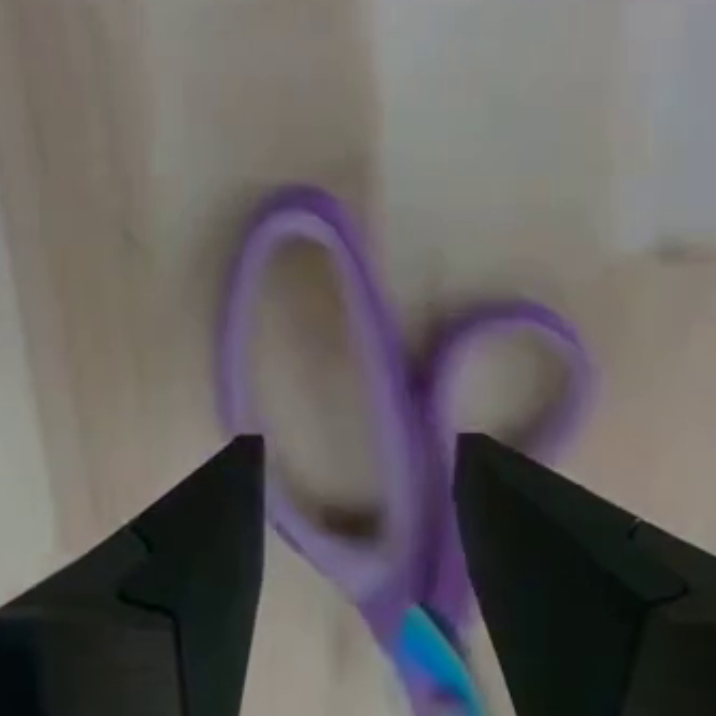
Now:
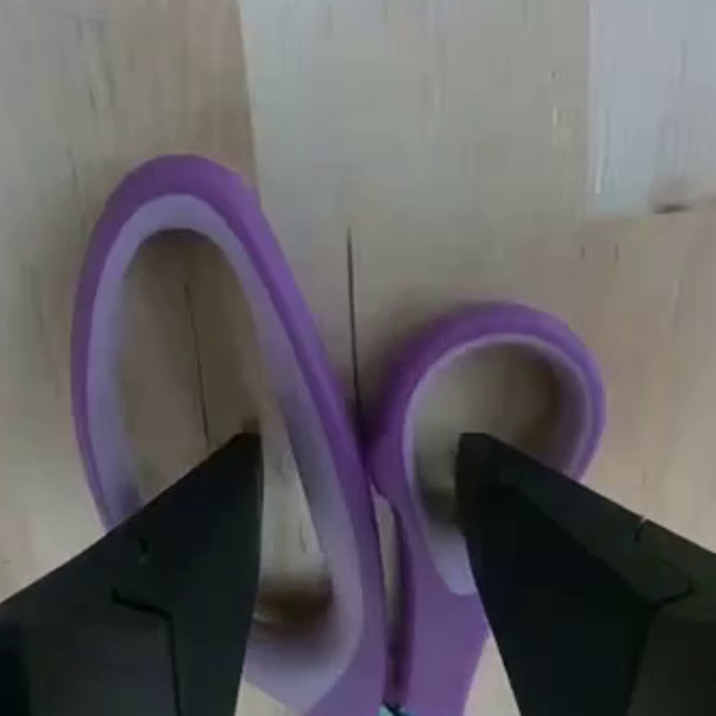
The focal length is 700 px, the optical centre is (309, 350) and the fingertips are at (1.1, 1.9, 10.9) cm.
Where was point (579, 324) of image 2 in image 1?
[593, 328]
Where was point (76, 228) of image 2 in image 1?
[234, 229]
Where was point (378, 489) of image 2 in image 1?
[429, 431]
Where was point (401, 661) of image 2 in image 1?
[432, 571]
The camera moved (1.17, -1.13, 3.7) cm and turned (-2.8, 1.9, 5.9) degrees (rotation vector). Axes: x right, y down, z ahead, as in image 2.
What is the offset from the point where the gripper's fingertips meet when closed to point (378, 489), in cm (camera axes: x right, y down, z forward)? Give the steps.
Match in image 1: (429, 431)
Lens distortion: small
With the camera's turn undone = (429, 431) rotated by (2.8, -1.9, -5.9) degrees = (411, 385)
Shift in y = 385 - 489 = -104 px
Pixels from centre = 385 - 350 = 35 px
Depth = (focal length · move down - pixels from centre · move ahead) / shift = (700 · (-1.13) - 35 · 3.7) / (-104) = (-791 - 129.5) / (-104) = -920.5 / (-104) = 8.9 cm
Right of the camera = (x - centre x) · depth / focal length = (378 - 309) · 8.9 / 700 = 0.9 cm
Down from the camera = (y - centre y) · depth / focal length = (489 - 350) · 8.9 / 700 = 1.8 cm
Offset = (right, down, depth) - fingertips = (0.9, 1.8, 8.9) - (1.1, 1.9, 10.9) = (-0.2, -0.1, -2.0) cm
If I closed now, would that point be between the fingertips? yes
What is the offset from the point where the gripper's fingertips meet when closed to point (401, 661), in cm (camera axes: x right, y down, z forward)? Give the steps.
Match in image 1: (432, 571)
Lens distortion: small
With the camera's turn undone = (432, 571) rotated by (2.8, -1.9, -5.9) degrees = (427, 521)
Shift in y = 521 - 661 = -140 px
Pixels from centre = 521 - 350 = 171 px
Depth = (focal length · move down - pixels from centre · move ahead) / shift = (700 · (-1.13) - 171 · 3.7) / (-140) = (-791 - 632.7) / (-140) = -1423.7 / (-140) = 10.2 cm
Right of the camera = (x - centre x) · depth / focal length = (401 - 309) · 10.2 / 700 = 1.3 cm
Down from the camera = (y - centre y) · depth / focal length = (661 - 350) · 10.2 / 700 = 4.5 cm
Offset = (right, down, depth) - fingertips = (1.3, 4.5, 10.2) - (1.1, 1.9, 10.9) = (0.2, 2.6, -0.7) cm
If I closed now, would that point be between the fingertips? no
